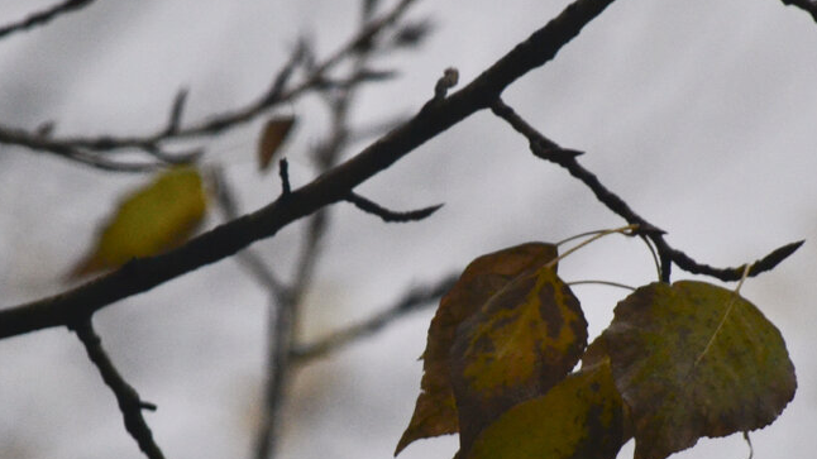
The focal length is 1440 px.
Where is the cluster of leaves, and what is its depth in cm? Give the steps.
Location: (610, 385)
Edges: (421, 385), (792, 364)
Size in the image = sqrt((792 - 421)^2 + (385 - 364)^2) = 372 px
Physical size: about 9.0 cm
Distance = focal length * physical size / size in the image = 1440 * 9.0 / 372 = 34.8 cm
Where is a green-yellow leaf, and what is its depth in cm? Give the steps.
Location: (448, 326)
Edges: (396, 453), (509, 247)
Size in the image = sqrt((509 - 396)^2 + (453 - 247)^2) = 235 px
Physical size: about 6.0 cm
Distance = focal length * physical size / size in the image = 1440 * 6.0 / 235 = 36.8 cm
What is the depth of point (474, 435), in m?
0.344
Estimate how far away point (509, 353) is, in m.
0.349
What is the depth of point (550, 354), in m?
0.355
